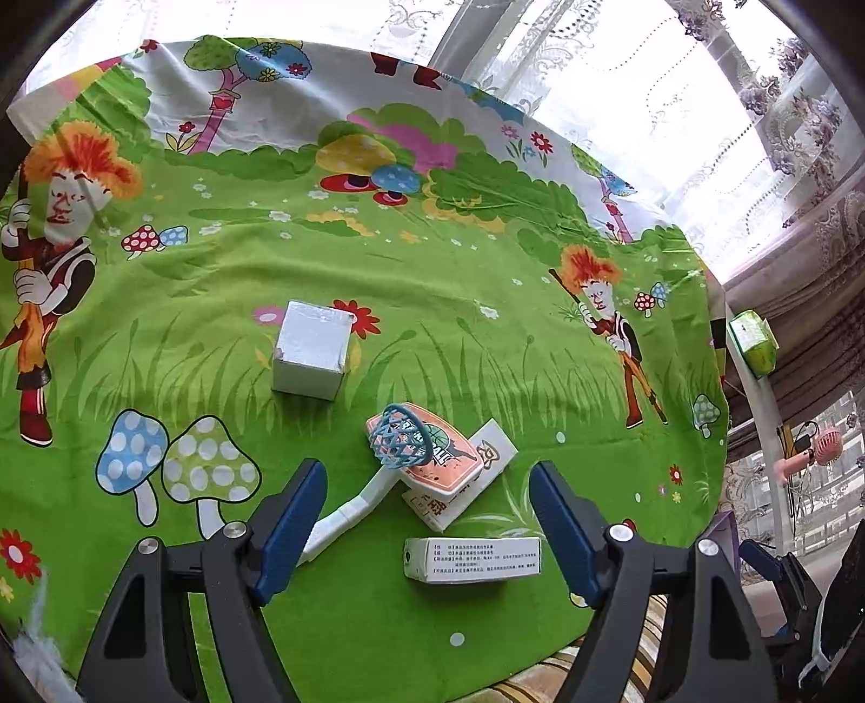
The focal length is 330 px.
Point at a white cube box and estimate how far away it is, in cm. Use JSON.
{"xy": [311, 352], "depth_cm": 16.9}
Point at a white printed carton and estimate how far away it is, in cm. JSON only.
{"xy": [473, 560], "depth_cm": 15.2}
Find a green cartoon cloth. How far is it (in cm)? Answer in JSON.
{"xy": [433, 271], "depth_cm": 29.2}
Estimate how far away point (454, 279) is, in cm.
29.7
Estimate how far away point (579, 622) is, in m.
0.19
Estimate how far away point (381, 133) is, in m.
0.31
